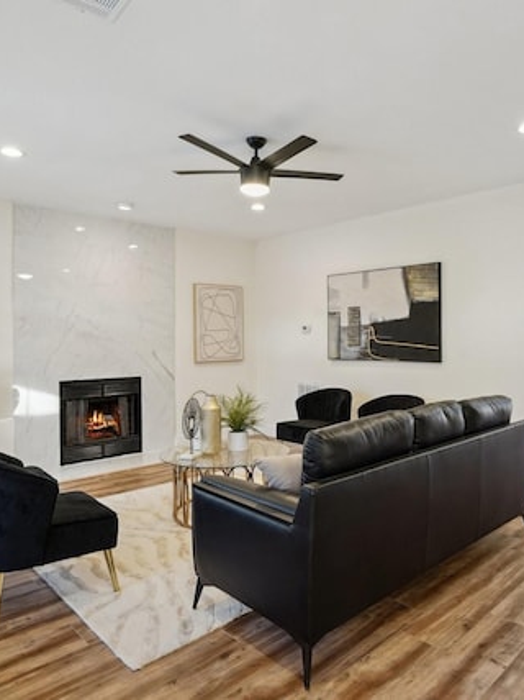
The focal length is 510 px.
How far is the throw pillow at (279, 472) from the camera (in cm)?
240.0
